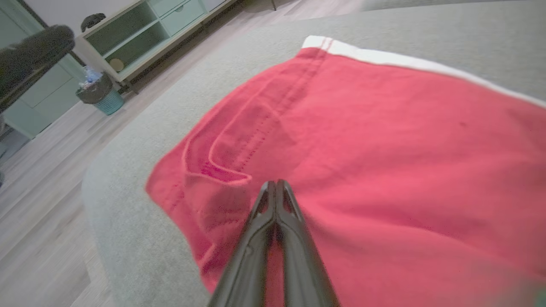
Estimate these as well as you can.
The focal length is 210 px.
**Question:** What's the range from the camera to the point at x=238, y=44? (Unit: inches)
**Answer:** I'd estimate 17.3 inches.

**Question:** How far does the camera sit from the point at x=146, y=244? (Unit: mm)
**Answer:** Around 190 millimeters.

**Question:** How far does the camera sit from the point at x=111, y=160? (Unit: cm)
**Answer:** I'd say 32.5 centimeters.

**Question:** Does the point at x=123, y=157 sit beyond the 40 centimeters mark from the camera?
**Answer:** No

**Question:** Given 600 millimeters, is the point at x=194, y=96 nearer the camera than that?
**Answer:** Yes

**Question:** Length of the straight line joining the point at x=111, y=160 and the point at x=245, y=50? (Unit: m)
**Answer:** Looks like 0.298 meters.

